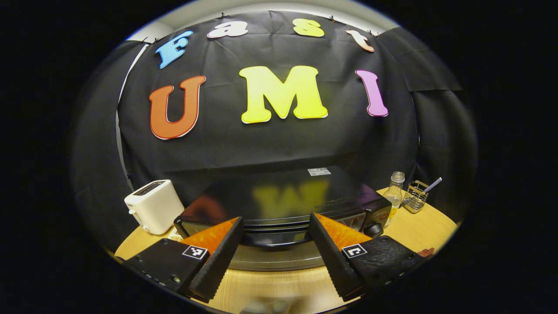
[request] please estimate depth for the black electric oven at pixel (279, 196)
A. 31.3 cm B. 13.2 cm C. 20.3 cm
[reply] C
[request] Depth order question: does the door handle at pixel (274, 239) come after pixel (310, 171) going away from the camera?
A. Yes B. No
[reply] B
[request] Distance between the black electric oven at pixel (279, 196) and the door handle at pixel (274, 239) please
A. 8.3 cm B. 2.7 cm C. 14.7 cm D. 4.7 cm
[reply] A
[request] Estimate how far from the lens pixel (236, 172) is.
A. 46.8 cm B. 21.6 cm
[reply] A
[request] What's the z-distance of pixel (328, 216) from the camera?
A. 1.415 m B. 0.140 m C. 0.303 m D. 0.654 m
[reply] B
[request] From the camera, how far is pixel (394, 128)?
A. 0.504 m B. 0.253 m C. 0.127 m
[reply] A
